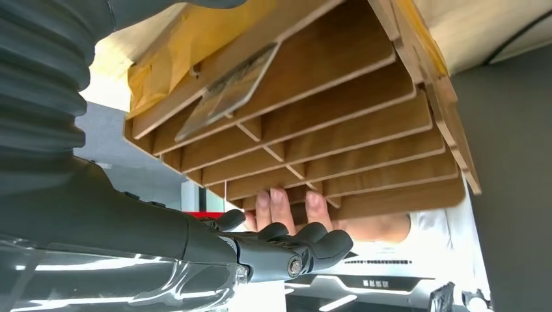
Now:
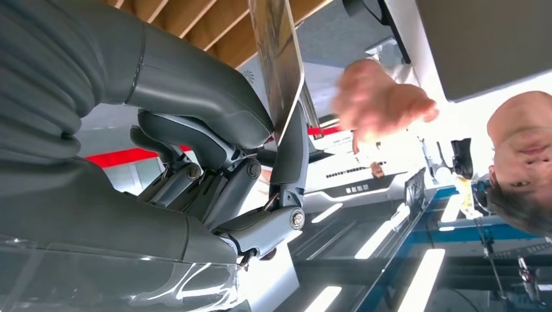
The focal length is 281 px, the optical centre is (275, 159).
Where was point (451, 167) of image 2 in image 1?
[488, 300]
